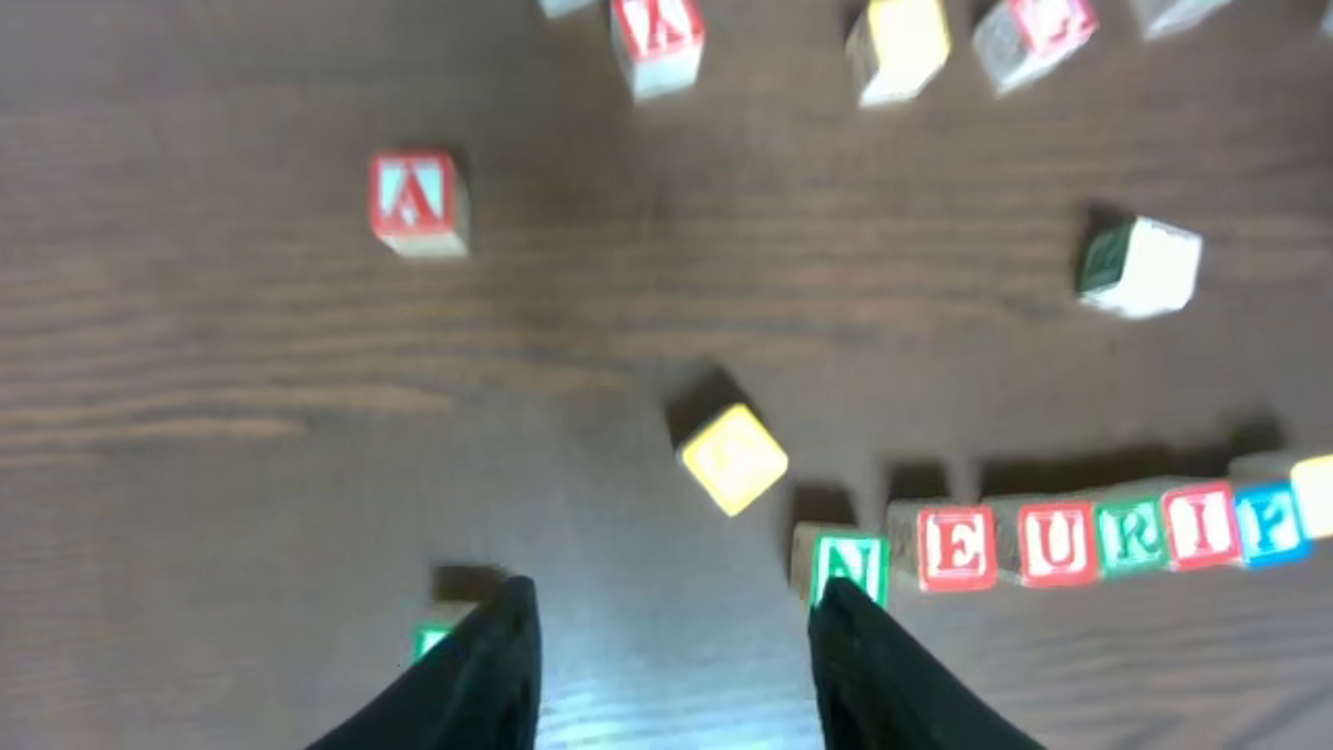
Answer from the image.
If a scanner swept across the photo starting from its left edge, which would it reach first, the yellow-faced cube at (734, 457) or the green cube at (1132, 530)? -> the yellow-faced cube
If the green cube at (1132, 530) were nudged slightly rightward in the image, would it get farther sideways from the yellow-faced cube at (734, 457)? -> yes
